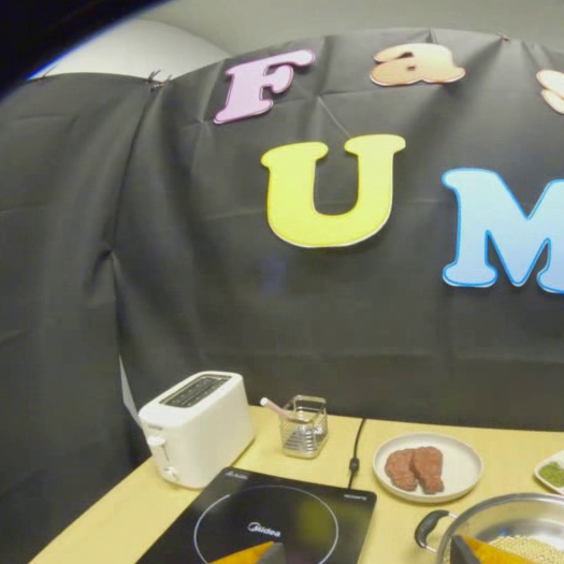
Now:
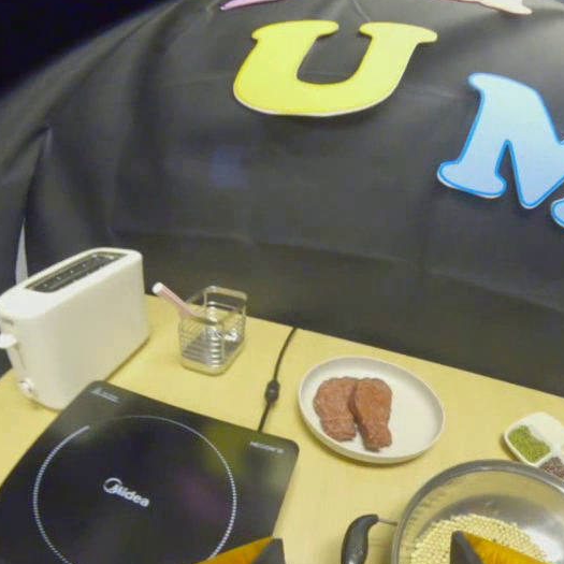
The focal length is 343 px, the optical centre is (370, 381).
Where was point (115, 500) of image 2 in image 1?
[256, 535]
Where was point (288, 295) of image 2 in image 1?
[354, 393]
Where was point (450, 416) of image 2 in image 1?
[488, 464]
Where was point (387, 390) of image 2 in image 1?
[438, 453]
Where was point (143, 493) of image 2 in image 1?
[275, 529]
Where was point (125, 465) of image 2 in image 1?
[259, 515]
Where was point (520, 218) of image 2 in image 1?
[516, 295]
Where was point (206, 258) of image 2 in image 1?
[286, 371]
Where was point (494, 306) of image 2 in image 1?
[514, 372]
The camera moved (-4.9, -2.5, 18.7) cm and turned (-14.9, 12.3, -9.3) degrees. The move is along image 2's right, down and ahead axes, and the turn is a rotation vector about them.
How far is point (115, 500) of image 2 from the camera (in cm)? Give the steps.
Same point in image 1: (256, 535)
Lens distortion: too large to triangulate
Estimated depth: about 23.7 cm
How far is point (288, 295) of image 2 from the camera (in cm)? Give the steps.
Same point in image 1: (354, 393)
Lens distortion: too large to triangulate
Estimated depth: about 63.5 cm
